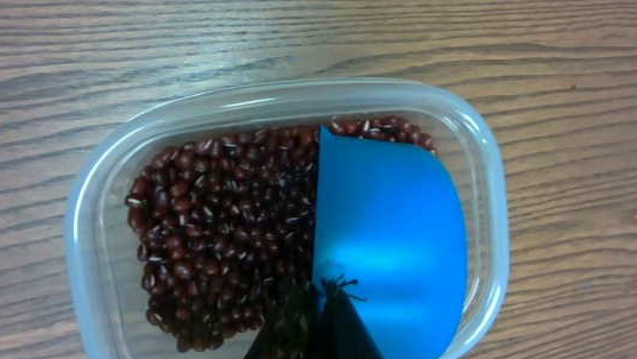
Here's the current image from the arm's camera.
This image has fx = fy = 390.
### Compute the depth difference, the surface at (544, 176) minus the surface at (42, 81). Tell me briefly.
About 7.3 cm further away.

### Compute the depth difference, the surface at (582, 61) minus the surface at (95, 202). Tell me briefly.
About 12.5 cm further away.

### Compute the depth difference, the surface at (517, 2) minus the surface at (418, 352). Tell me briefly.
About 11.8 cm further away.

